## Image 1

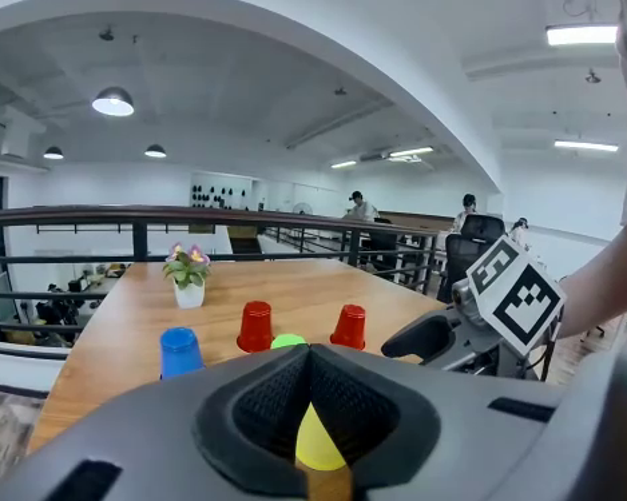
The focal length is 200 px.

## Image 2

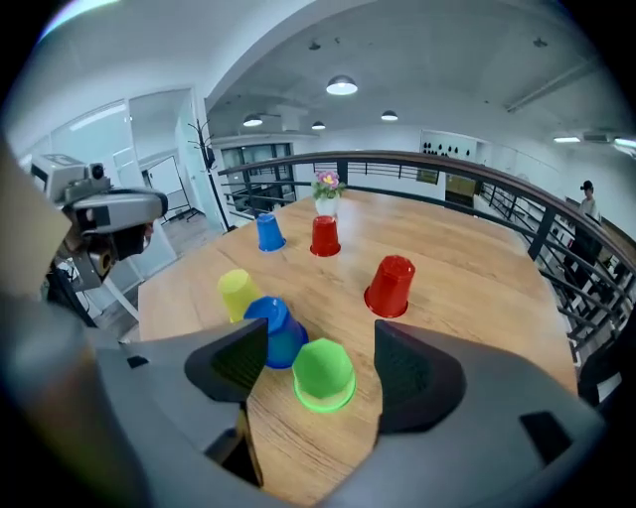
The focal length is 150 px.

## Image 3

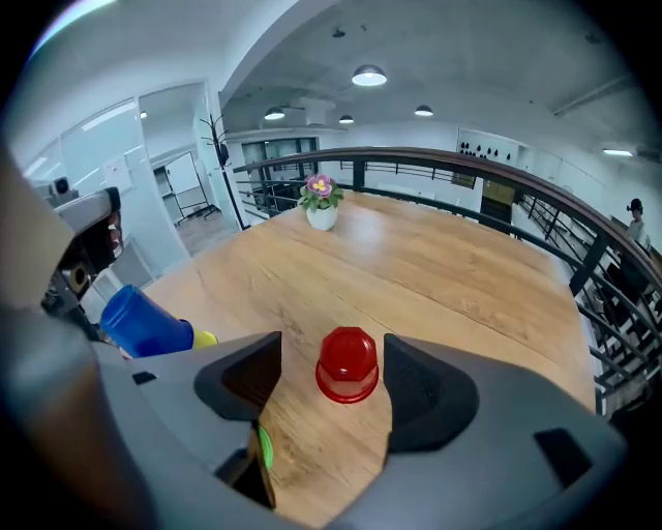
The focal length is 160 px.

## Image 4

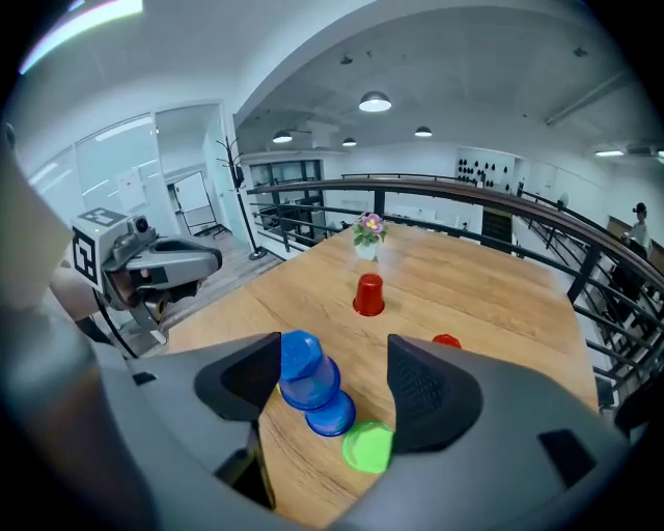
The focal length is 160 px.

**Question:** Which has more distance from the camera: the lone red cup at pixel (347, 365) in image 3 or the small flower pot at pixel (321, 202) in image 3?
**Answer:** That would be the small flower pot.

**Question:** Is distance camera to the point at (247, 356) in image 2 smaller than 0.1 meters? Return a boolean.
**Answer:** True

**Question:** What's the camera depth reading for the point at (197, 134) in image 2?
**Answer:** Roughly 1.36 meters.

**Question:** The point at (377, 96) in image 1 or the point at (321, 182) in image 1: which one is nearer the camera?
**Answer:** the point at (377, 96) in image 1

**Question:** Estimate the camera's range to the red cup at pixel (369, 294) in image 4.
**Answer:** 0.31 meters or so.

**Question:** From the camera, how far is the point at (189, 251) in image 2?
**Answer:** It's 1.92 meters away.

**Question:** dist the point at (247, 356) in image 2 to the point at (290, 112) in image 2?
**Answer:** ~6.00 meters

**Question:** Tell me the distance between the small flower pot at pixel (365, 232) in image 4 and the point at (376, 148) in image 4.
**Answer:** I get 6.13 meters.

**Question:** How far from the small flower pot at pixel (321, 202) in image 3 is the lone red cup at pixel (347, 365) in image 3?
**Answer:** Around 0.35 meters, point to point.

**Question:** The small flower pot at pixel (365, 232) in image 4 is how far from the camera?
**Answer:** Looks like 0.44 meters.

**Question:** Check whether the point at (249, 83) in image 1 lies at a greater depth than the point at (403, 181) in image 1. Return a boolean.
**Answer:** False

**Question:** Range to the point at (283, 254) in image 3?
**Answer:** Looks like 0.37 meters.

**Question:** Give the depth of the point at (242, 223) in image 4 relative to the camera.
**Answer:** I'd say 2.19 meters.

